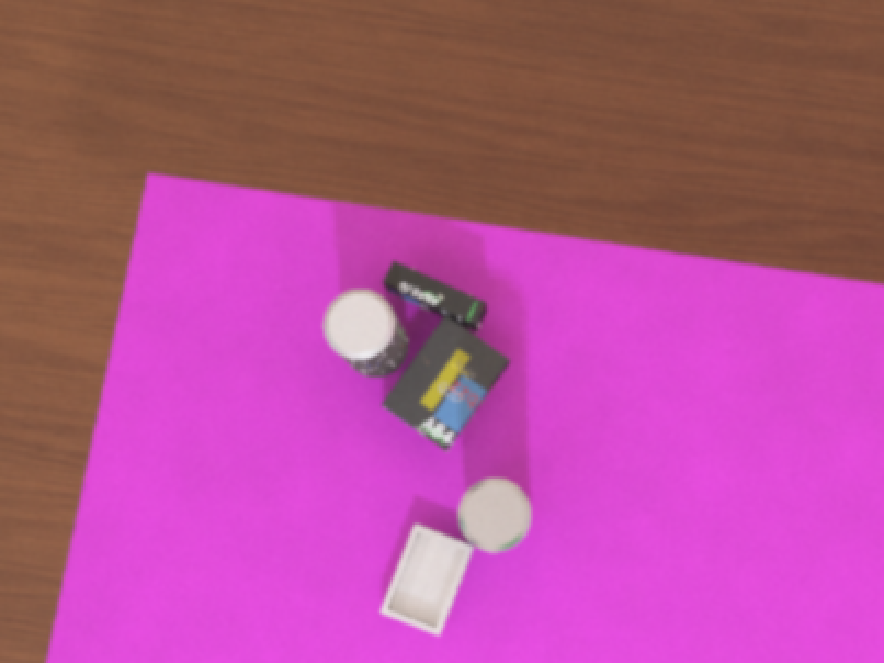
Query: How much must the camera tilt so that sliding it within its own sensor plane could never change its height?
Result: 9°
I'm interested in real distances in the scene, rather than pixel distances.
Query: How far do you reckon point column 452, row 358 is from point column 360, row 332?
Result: 12.1 cm
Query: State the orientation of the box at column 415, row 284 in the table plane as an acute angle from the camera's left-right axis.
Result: 25°
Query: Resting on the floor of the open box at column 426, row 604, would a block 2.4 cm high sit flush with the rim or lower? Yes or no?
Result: No
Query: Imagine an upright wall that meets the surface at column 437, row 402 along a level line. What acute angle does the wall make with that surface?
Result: 90°
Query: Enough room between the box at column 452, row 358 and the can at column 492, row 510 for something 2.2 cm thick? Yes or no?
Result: Yes
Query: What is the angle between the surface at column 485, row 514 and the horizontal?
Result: 0°
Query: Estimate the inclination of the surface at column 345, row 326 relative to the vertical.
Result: 90°
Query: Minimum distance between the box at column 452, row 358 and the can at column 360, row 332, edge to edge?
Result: 0.9 cm
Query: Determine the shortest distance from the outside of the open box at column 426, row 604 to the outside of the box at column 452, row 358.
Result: 6.3 cm
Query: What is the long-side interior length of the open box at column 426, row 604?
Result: 6.6 cm
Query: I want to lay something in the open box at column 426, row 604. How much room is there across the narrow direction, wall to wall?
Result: 4.2 cm
